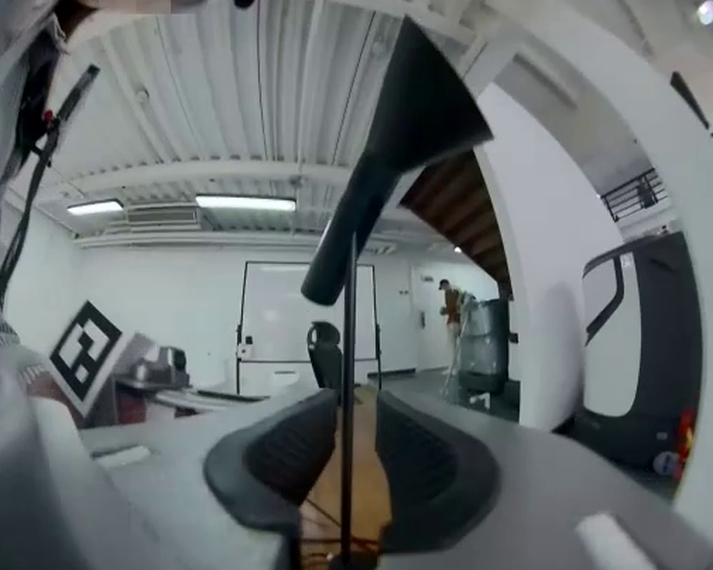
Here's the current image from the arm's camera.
So how far away from us is point [259, 313] in this picture?
Answer: In this image, the depth of point [259, 313] is roughly 175 cm.
Is point [497, 412] farther from the camera than the lamp stem at [350, 352], or is it the other way around?
Answer: Of point [497, 412] and the lamp stem at [350, 352], the more distant from the viewpoint is point [497, 412].
Give me the depth of point [472, 384].
Answer: Point [472, 384] has a depth from the camera of 213 cm.
Give the 3D distance separating point [259, 313] and the lamp stem at [350, 352].
Answer: The distance of point [259, 313] from the lamp stem at [350, 352] is about 178 cm.
Could you work out the distance between point [472, 384] and point [223, 337]?
Answer: Taking depth into account, point [472, 384] and point [223, 337] are 357 cm apart.
Can you tell if point [223, 337] is closer to the camera than point [412, 305]?
Answer: Yes.
